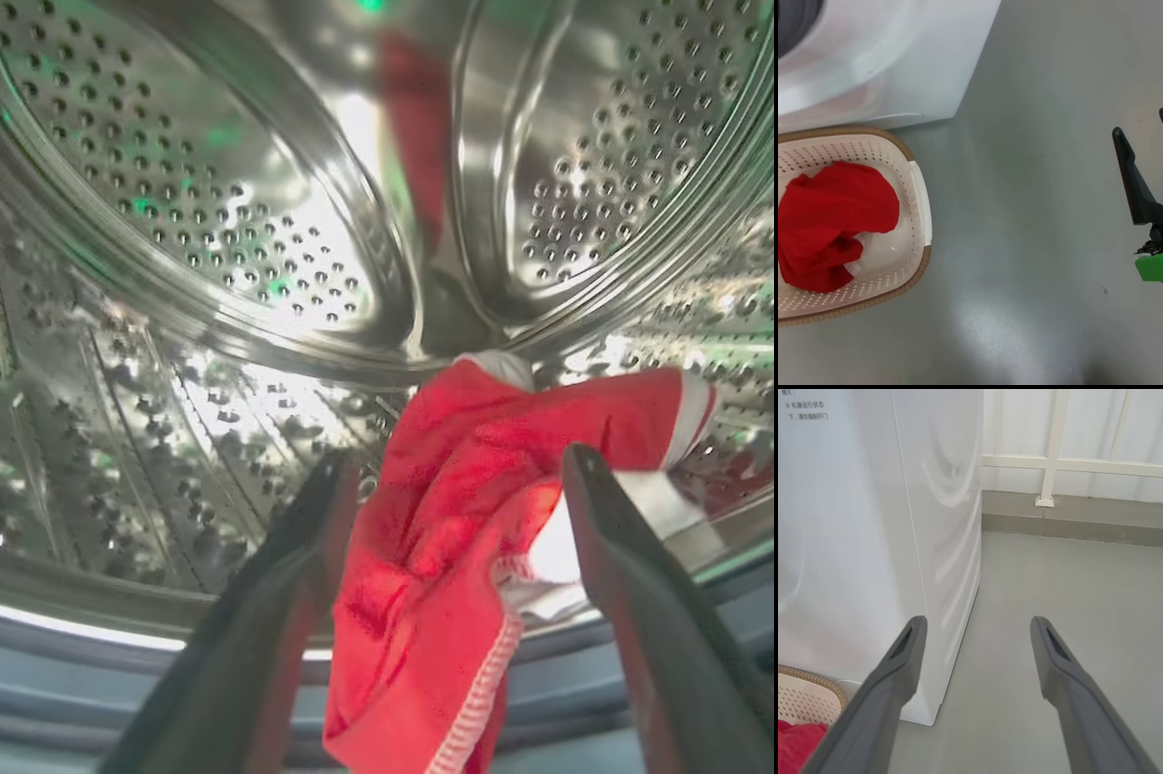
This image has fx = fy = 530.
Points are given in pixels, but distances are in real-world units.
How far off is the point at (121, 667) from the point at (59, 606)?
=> Approx. 3.0 centimeters.
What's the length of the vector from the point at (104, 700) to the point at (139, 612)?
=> Approx. 2.8 centimeters.
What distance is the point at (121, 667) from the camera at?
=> Approx. 19.1 centimeters.
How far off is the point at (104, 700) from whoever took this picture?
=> Approx. 18.3 centimeters.
